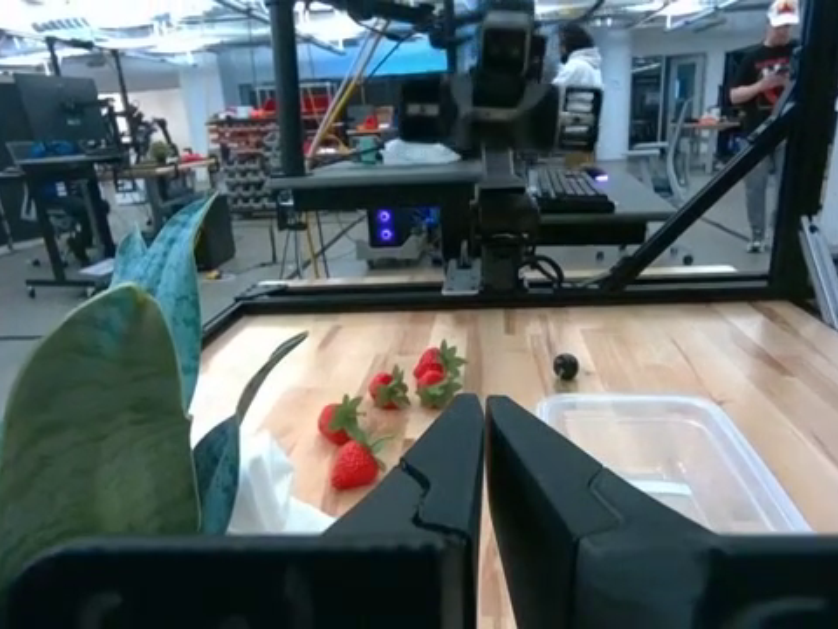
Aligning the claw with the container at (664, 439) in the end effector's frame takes 17 centimetres to the right and 18 centimetres down.
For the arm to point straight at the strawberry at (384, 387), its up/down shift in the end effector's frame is 18 centimetres down.
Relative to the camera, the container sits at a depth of 44 centimetres.
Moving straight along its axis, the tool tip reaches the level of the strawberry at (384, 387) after 38 centimetres.
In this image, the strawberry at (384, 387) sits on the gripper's left.
